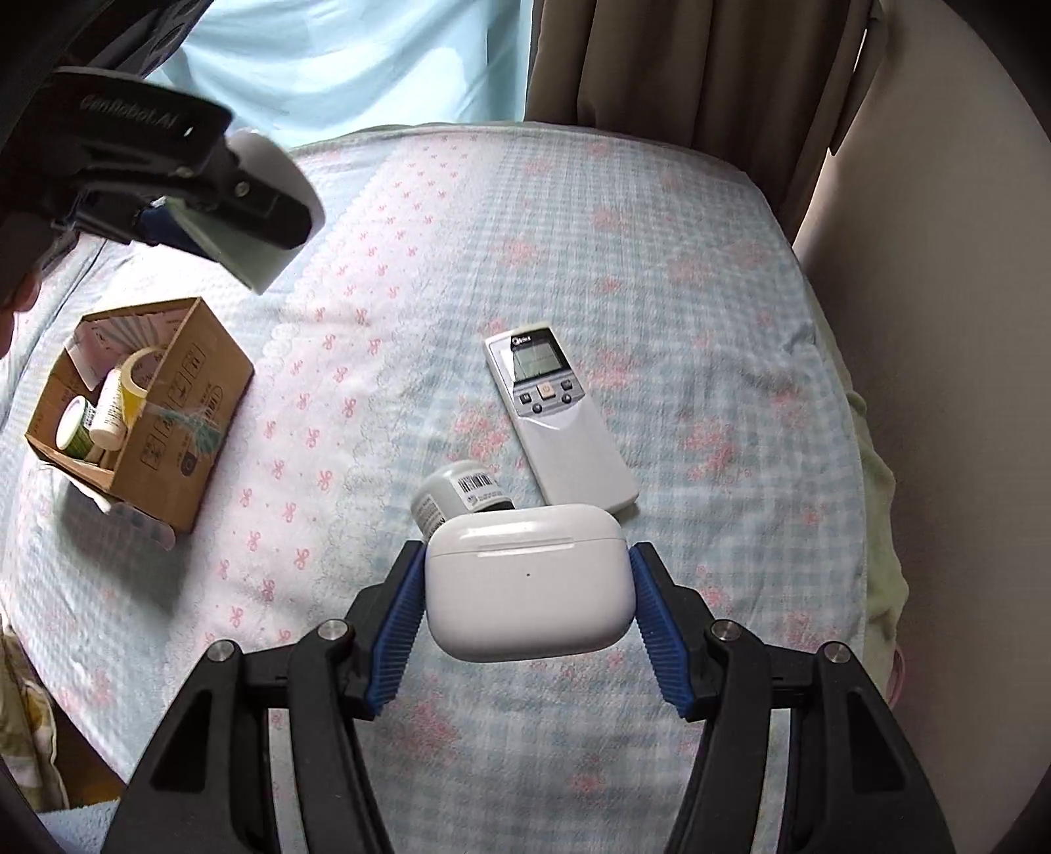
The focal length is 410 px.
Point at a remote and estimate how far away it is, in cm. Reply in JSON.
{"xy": [558, 421], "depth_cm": 27.9}
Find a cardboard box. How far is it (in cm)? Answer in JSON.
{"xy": [186, 422], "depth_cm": 22.6}
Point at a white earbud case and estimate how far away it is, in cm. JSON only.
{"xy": [529, 582], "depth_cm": 10.7}
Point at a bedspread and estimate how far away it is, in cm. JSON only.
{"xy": [690, 276], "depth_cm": 35.0}
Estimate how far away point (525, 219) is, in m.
0.376
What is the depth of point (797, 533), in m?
0.250
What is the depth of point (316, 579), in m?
0.242
